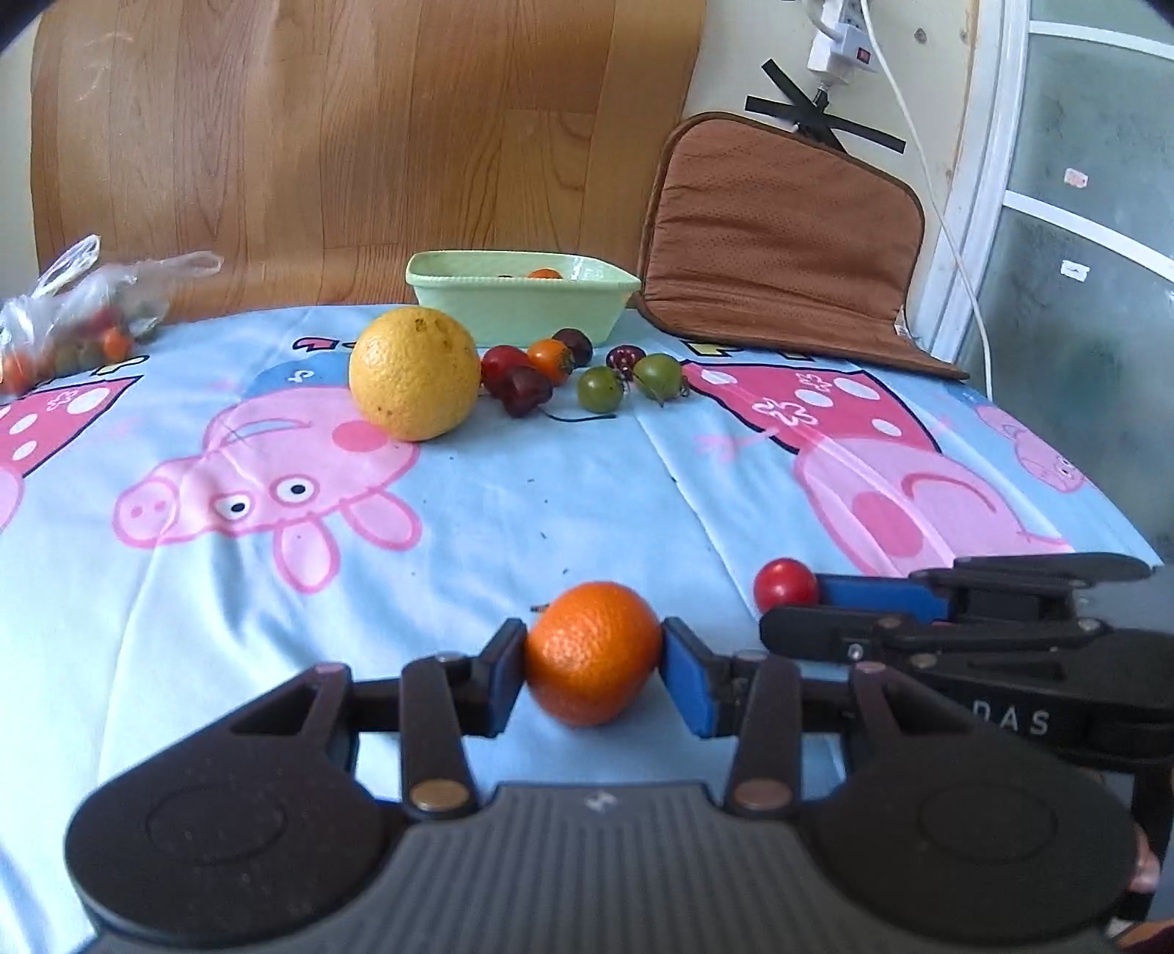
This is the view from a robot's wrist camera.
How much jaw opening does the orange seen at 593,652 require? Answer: 3.9 centimeters
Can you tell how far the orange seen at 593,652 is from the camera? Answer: 12.9 centimeters
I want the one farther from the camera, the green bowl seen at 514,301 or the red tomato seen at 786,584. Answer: the green bowl
